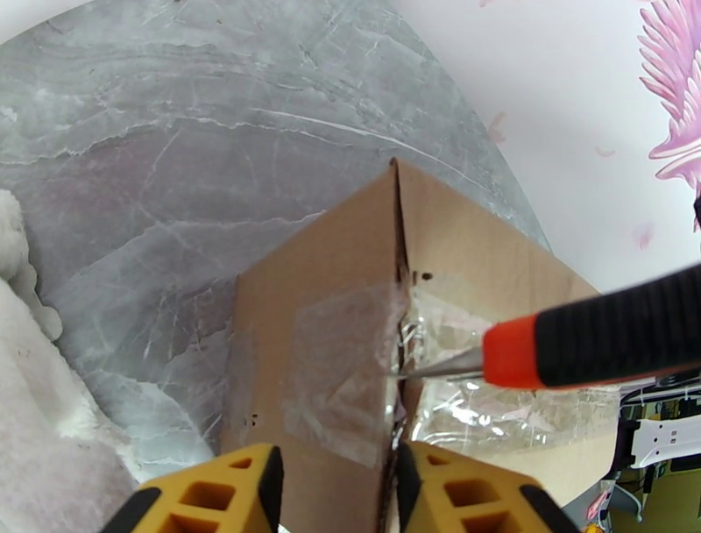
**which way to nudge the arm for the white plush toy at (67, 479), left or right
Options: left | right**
left

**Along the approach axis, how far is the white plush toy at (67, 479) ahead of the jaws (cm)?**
1.2 cm

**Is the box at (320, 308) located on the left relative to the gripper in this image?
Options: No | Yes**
Yes

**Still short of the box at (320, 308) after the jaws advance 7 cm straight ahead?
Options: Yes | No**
No

